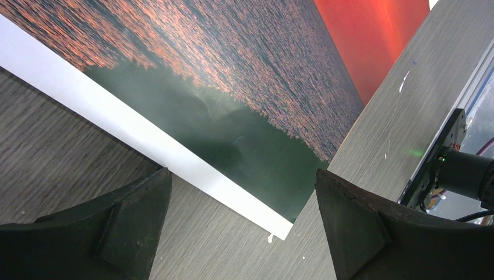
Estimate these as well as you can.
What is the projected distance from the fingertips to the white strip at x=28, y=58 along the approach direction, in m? about 0.007 meters
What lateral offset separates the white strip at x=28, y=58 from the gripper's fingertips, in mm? left by 85 millimeters
